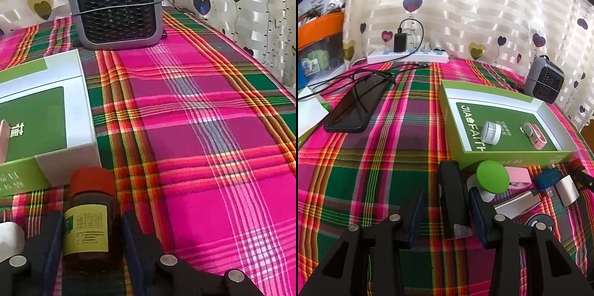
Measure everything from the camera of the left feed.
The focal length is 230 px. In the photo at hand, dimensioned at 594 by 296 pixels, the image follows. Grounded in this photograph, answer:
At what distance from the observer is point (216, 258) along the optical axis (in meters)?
0.118

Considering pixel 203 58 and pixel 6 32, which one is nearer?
pixel 203 58

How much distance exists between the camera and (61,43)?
33.0cm

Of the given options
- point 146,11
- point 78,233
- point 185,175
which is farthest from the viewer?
point 146,11

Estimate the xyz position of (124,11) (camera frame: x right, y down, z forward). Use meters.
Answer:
(-0.020, -0.169, 0.246)

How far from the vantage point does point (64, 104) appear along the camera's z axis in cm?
20.8

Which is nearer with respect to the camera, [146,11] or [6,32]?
[146,11]

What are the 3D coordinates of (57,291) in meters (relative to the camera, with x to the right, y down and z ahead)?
(-0.046, 0.081, 0.102)

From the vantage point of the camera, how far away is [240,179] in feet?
0.508

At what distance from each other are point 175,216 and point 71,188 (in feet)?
0.213

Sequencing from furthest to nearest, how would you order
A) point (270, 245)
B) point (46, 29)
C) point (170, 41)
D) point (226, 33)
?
point (226, 33) > point (46, 29) > point (170, 41) > point (270, 245)

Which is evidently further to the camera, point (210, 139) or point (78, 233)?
point (210, 139)

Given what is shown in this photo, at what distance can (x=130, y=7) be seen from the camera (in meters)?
0.243

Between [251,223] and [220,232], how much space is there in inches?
0.92

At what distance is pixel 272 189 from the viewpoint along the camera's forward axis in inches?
5.88

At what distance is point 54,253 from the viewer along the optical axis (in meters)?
0.080

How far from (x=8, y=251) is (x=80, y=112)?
0.451 ft

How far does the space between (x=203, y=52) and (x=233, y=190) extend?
0.707 ft

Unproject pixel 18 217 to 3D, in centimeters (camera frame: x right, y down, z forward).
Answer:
(-8.6, 4.7, 13.1)

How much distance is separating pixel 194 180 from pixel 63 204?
0.090m

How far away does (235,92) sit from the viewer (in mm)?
225

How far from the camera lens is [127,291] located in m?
0.105

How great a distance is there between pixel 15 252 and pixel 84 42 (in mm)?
263
